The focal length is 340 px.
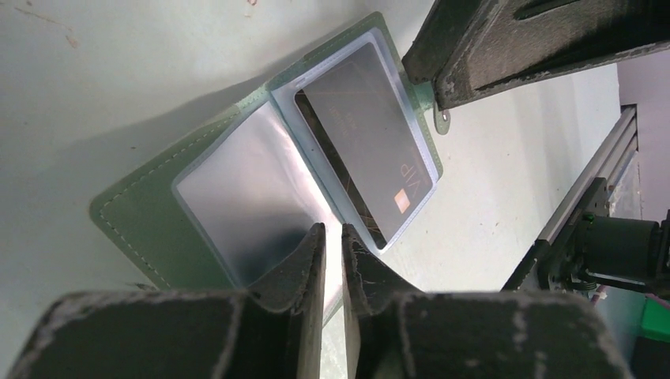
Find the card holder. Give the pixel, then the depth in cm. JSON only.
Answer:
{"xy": [142, 209], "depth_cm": 11.1}

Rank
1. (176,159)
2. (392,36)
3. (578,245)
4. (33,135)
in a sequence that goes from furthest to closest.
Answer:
(578,245) → (392,36) → (176,159) → (33,135)

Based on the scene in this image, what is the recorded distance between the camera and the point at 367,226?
0.162 metres

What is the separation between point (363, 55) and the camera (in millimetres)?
155

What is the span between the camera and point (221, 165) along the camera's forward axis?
4.80 inches

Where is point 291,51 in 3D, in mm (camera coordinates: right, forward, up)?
(-20, 148, 61)

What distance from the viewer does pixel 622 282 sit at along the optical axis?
1.102ft

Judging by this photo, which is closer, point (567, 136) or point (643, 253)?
point (643, 253)

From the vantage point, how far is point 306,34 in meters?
0.152

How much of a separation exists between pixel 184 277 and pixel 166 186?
1.31 inches

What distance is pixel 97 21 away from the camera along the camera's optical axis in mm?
105

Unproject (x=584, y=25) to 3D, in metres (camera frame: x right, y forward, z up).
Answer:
(0.085, 0.115, 0.057)

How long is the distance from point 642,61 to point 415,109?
54.0cm

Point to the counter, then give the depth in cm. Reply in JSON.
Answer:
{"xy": [95, 71], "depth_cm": 10.5}

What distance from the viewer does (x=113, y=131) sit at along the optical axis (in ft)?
0.356

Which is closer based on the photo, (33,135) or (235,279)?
(33,135)

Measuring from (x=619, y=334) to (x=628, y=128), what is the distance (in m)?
0.323

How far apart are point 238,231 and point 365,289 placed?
0.217ft

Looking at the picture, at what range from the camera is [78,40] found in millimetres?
102
